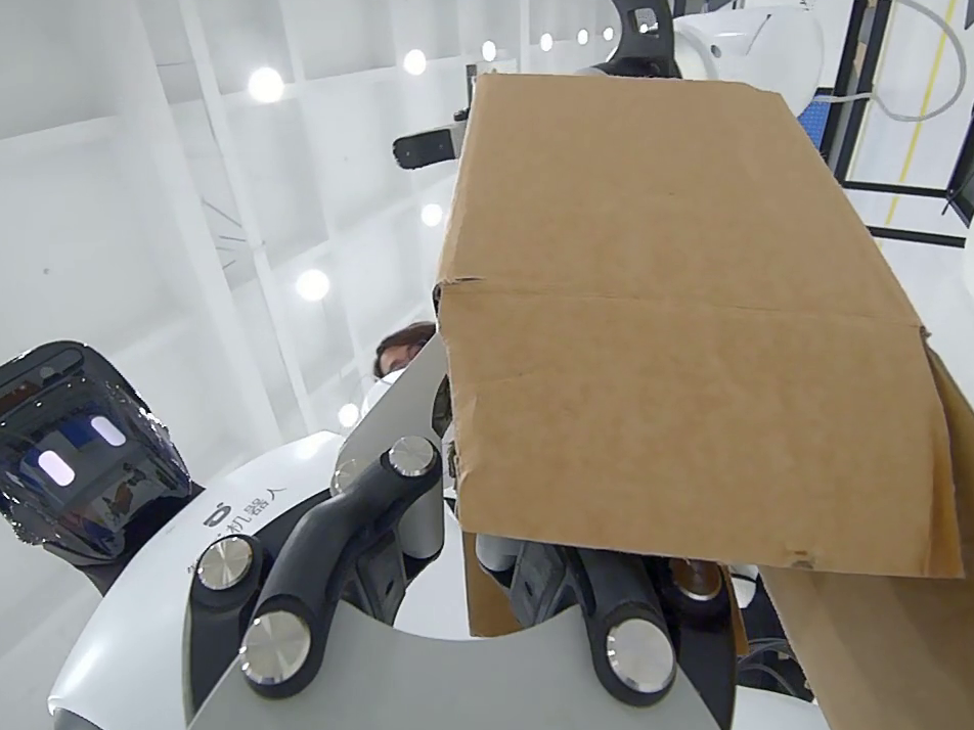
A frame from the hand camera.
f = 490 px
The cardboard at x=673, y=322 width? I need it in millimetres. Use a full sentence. The real-world width of the cardboard at x=673, y=322 is close to 73 millimetres.
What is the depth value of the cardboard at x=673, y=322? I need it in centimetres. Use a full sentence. The cardboard at x=673, y=322 sits 7.0 centimetres from the camera.
